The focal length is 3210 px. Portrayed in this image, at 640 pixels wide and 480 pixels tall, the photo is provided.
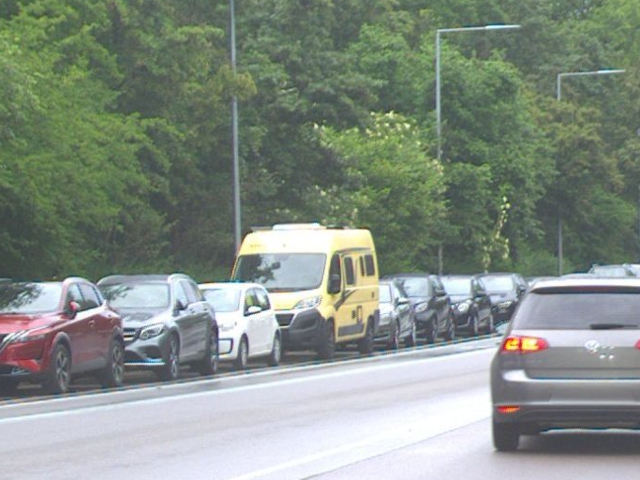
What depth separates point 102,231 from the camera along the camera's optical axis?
5707cm

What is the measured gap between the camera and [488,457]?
25176mm

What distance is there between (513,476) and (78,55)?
102 feet

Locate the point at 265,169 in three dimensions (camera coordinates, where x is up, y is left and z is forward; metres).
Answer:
(1.49, 1.15, 68.48)

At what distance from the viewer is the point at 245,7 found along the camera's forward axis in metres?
68.3

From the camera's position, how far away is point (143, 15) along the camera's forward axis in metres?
61.6

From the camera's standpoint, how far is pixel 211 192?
68220mm

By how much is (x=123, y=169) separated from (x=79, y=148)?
47.2 inches

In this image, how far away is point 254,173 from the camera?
68.6 meters

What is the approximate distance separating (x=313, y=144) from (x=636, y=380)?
157ft

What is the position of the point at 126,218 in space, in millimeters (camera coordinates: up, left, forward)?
(378, 3581, 59541)

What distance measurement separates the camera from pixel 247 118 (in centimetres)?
6645

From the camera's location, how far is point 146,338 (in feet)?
155

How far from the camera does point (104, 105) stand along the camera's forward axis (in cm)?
5250

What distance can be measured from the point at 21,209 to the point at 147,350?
7.27 metres

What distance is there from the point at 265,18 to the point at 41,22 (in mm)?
22376

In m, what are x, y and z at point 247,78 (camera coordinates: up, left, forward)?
(3.31, 1.49, 66.38)
